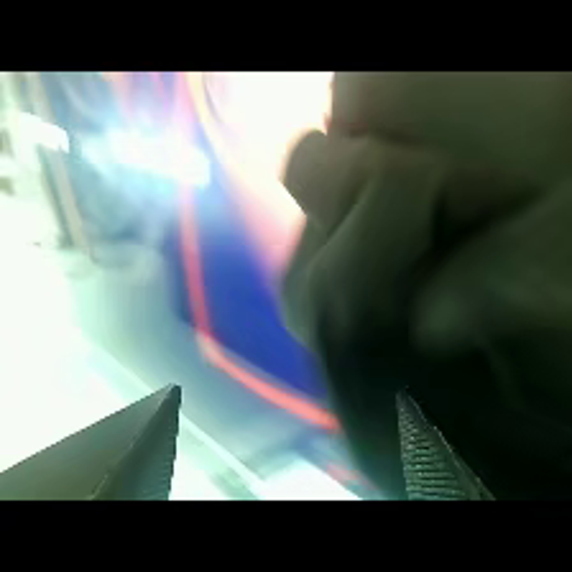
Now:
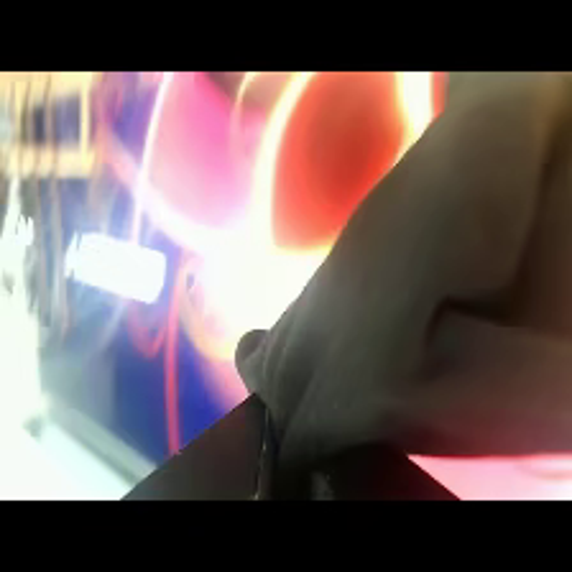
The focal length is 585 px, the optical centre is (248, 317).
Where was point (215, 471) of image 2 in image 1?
on the gripper
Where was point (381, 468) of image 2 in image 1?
on the gripper
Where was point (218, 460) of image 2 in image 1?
on the gripper
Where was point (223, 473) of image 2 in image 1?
on the gripper
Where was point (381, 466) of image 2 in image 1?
on the gripper
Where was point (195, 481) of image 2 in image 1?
on the gripper
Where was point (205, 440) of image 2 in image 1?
on the gripper
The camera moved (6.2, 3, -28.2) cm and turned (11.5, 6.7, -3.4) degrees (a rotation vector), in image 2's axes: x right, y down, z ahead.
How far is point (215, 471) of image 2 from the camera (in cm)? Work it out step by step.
Same point in image 1: it moves with the camera, so can't triangulate
Estimated depth ≈ 10.9 cm
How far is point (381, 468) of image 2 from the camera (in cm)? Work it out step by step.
Same point in image 1: it moves with the camera, so can't triangulate
Estimated depth ≈ 11.1 cm
